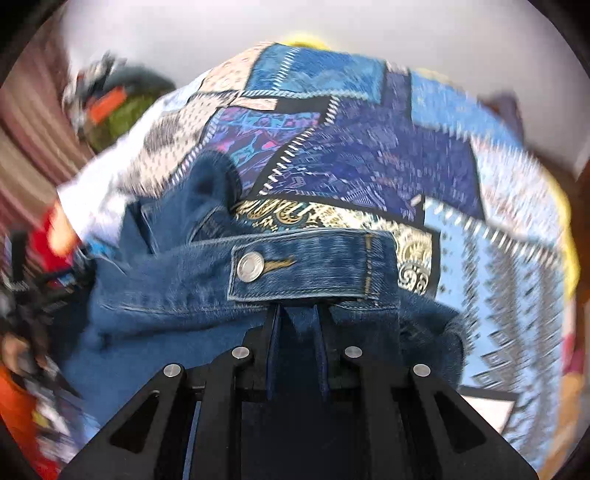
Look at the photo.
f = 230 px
What depth does the camera see point <136, 237> at? -> From the viewpoint of this photo, point <136, 237> is 20.8 cm away.
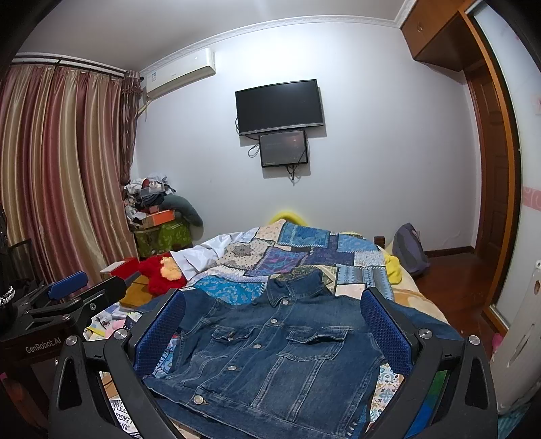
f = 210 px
What depth does the camera see point <127, 214> at? -> From the viewpoint of this photo, point <127, 214> is 174.4 cm away.
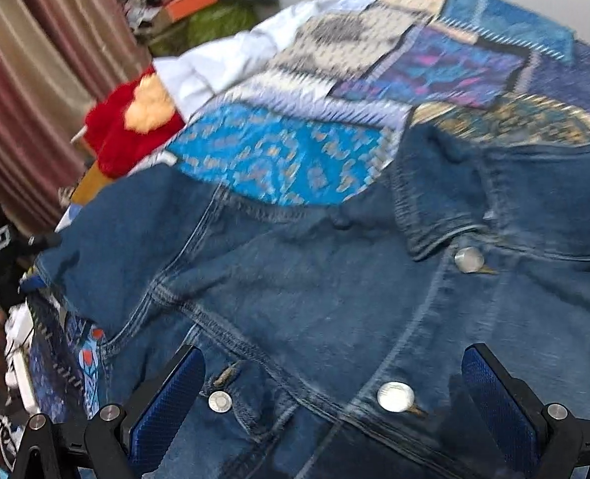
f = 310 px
What depth does the camera see point <99, 109> at? -> From the viewpoint of this photo, point <99, 109> is 48.7 cm away.
